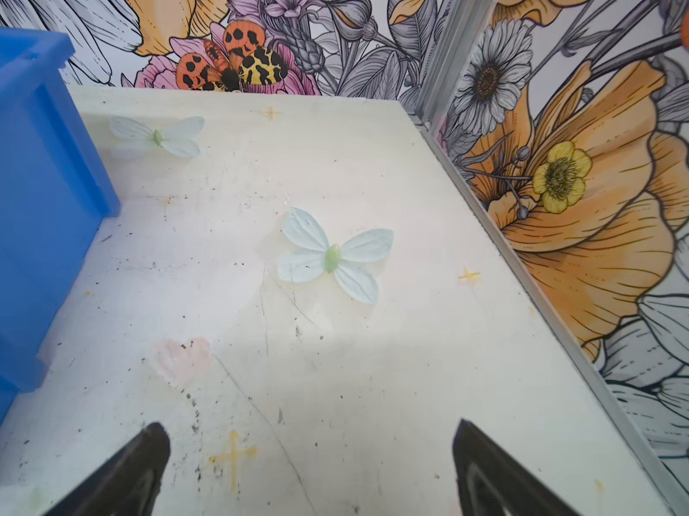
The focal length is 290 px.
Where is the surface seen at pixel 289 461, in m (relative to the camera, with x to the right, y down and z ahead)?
(-0.032, 0.109, 0.157)

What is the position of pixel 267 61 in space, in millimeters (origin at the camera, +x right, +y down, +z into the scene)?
(-110, -258, 406)

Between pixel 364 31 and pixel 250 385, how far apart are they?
1.466 ft

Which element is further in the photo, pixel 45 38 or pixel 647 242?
pixel 647 242

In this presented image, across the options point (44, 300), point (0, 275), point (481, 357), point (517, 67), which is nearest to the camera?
point (0, 275)

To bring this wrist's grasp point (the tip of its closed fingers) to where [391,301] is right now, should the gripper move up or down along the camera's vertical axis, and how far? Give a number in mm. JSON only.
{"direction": "up", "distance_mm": 20}

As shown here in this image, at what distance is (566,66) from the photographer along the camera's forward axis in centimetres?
32.7

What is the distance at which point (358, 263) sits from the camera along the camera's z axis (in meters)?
0.258

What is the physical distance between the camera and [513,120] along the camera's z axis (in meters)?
0.386

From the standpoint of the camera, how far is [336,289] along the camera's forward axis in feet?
0.773

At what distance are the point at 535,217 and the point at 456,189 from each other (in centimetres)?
9.3

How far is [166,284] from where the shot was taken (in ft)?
0.669

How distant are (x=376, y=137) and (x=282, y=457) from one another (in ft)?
1.167

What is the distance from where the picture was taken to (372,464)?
0.166 metres

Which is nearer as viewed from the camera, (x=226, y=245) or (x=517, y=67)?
(x=226, y=245)

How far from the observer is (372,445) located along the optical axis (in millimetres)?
173

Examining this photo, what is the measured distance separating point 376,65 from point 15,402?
1.710ft

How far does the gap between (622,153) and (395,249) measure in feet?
0.675

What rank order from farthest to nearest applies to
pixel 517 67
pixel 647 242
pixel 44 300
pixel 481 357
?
pixel 517 67
pixel 647 242
pixel 481 357
pixel 44 300

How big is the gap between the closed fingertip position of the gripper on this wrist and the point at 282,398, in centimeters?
9.4

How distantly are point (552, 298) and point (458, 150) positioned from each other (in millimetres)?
242

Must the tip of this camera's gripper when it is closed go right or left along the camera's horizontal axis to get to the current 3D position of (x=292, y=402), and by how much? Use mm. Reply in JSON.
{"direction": "left", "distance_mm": 21}

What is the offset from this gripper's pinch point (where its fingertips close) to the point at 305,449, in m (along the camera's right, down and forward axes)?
(-0.011, 0.050, 0.071)

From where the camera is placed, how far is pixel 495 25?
1.321ft

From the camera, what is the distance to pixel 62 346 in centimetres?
16.2

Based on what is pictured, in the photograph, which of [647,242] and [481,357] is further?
[647,242]

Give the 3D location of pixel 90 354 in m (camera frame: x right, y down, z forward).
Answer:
(-0.162, 0.058, 0.163)
